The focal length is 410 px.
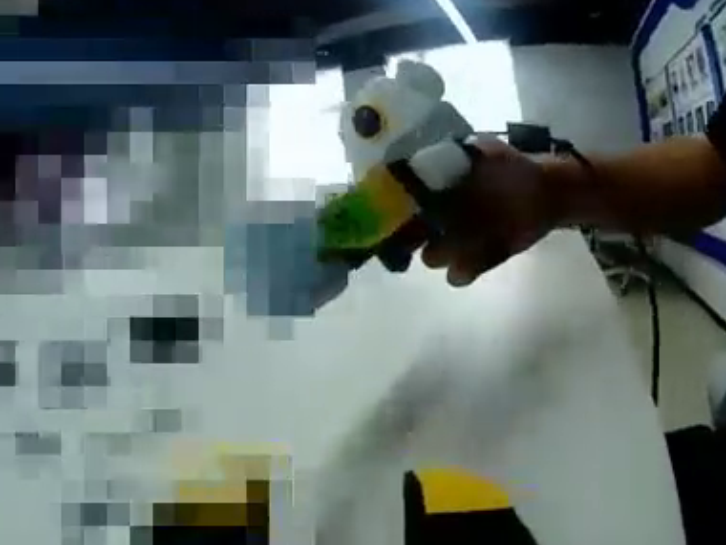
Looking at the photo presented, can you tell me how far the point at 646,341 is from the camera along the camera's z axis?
1.81m

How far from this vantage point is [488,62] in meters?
3.84

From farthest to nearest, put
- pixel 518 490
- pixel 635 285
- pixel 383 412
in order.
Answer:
pixel 635 285, pixel 383 412, pixel 518 490

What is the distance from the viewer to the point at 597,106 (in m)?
3.46

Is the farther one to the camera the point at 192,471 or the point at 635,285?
the point at 635,285

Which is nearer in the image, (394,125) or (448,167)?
(448,167)

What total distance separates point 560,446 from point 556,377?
7.1 cm

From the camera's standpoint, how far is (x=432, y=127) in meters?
0.24

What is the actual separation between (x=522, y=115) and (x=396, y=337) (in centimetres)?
428.1

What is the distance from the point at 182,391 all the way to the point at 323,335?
126mm

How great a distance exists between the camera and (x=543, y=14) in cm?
317.6

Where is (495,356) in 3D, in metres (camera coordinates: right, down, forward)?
(0.091, 0.057, 0.262)

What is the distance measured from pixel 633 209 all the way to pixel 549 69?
4198 millimetres

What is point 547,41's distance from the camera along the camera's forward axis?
3468 mm

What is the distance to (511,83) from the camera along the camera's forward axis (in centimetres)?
381.2

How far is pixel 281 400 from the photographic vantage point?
0.23 m

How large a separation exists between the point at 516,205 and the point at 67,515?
319 millimetres

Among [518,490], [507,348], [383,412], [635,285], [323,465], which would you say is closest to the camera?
[518,490]

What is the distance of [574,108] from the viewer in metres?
3.56

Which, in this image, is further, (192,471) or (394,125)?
(394,125)

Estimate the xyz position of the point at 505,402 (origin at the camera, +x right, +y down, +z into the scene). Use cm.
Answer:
(7.9, 7.1, 20.5)

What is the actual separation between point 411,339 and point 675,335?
234.2cm

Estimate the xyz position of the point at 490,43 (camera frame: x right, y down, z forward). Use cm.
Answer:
(142.4, -249.0, 374.7)
